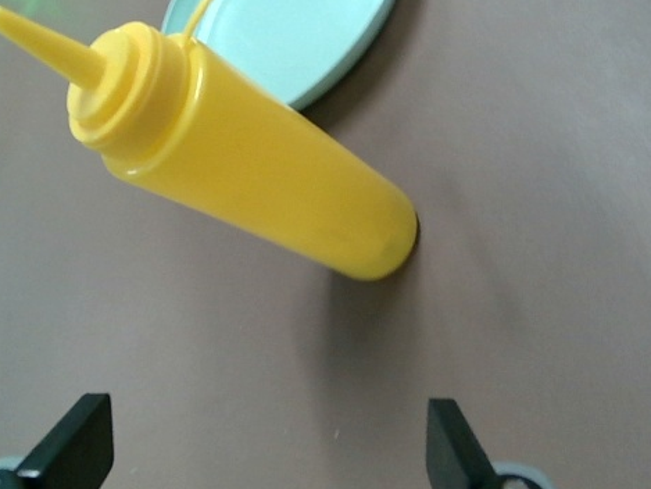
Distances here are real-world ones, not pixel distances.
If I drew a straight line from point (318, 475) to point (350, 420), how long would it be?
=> 1 in
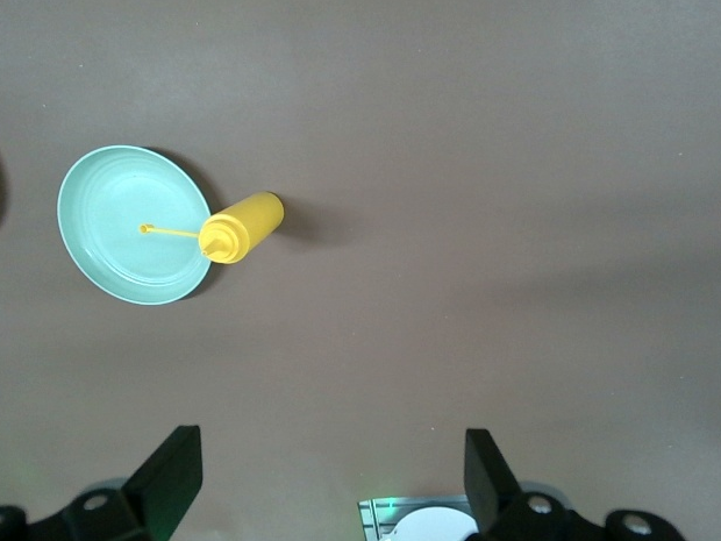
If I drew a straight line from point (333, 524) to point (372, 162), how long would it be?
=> 22 in
